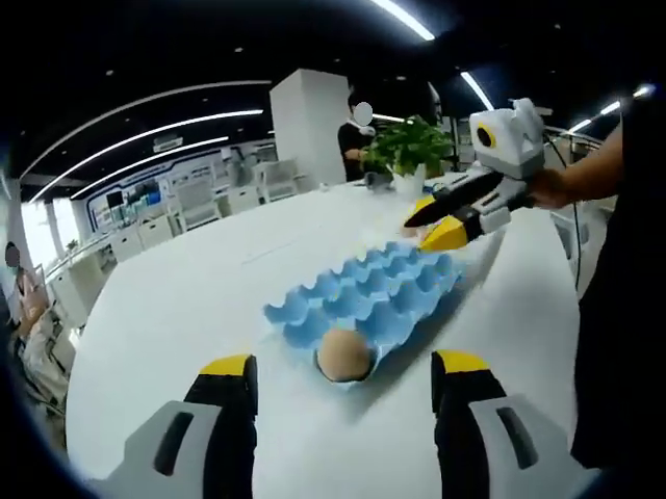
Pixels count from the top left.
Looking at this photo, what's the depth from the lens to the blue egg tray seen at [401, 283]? About 24.0cm from the camera.
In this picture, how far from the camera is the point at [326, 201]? 92.7cm or so.
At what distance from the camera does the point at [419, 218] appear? That's 24.1cm.
